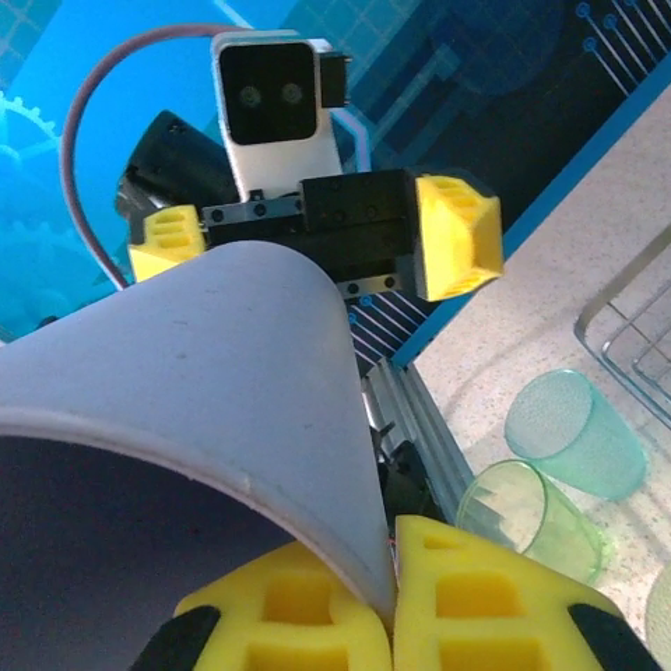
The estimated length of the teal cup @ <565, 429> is 11.4 centimeters.
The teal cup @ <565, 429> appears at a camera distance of 38.2 centimeters.
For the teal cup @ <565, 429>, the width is 6.7 centimeters.
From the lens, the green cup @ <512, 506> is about 40.7 centimeters away.
